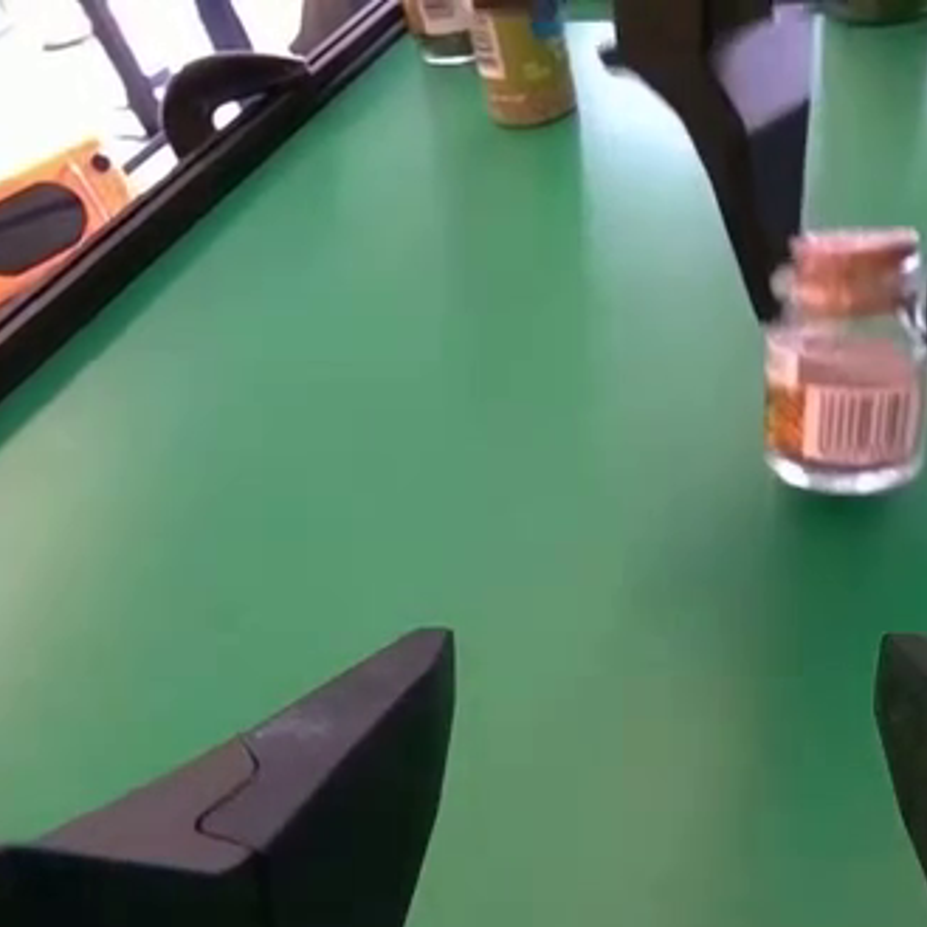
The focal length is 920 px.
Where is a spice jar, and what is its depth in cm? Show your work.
Location: (849, 362)
Edge pixels: (848, 232), (848, 494)
Size in pixels = 494 - 232 = 262 px
True size ~ 6.1 cm
Distance from the camera = focal length * true size / size in pixels = 920 * 6.1 / 262 = 21.4 cm
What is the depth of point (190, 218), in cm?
42.3
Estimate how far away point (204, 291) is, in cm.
38.2
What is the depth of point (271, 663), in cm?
24.3
